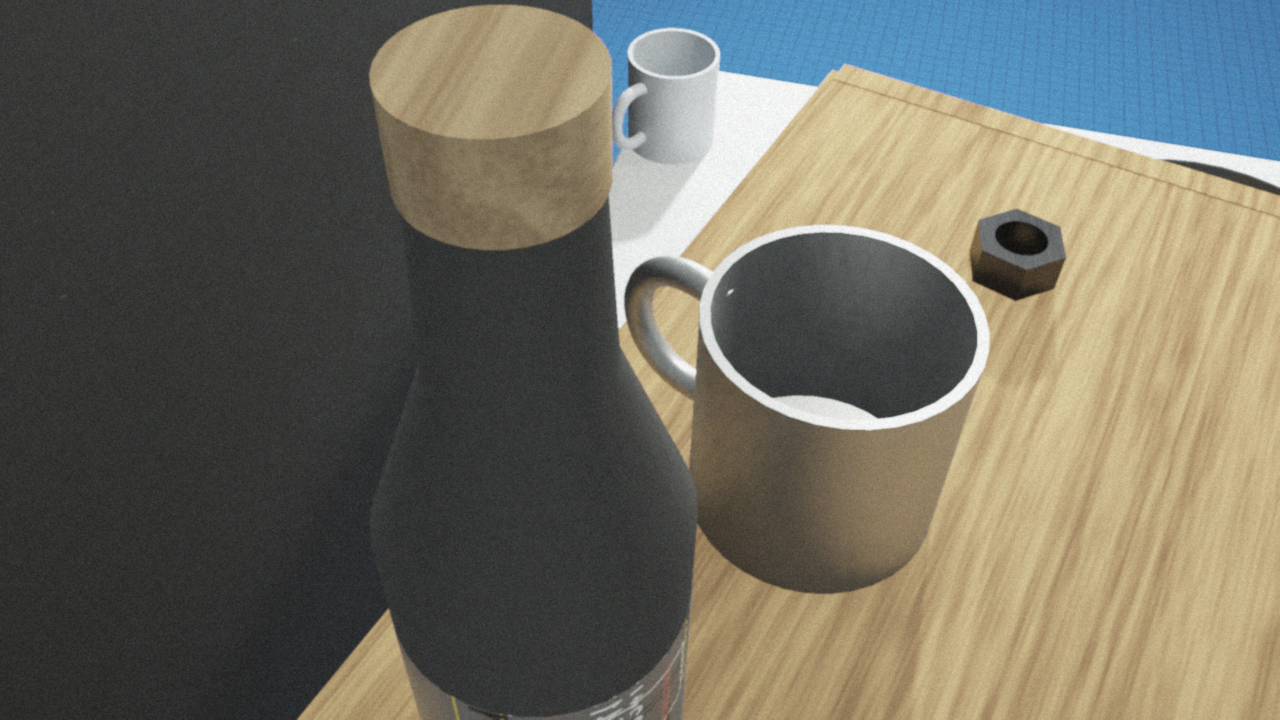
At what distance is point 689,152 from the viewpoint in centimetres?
99.6

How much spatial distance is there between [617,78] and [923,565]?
1.97 meters

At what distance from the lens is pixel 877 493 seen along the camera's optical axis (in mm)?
320

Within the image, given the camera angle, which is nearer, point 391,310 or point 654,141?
point 391,310

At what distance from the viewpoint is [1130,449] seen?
39.8 centimetres

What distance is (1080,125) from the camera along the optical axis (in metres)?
2.14

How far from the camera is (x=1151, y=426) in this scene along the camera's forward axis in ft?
1.33

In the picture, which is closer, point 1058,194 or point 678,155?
point 1058,194

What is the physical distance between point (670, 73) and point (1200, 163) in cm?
45.0

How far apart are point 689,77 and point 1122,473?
24.59 inches

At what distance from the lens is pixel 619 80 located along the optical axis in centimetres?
222.4

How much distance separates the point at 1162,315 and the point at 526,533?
1.139 feet

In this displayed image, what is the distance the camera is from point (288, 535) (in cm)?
69.7

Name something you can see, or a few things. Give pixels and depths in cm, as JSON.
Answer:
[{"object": "bottle", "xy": [522, 391], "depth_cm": 16.4}]

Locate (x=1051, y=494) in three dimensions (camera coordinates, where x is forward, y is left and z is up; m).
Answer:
(0.384, -0.138, -0.045)

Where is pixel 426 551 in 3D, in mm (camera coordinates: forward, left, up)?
(187, 35, -31)

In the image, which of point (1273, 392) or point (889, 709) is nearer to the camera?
point (889, 709)

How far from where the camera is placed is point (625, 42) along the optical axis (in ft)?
7.60
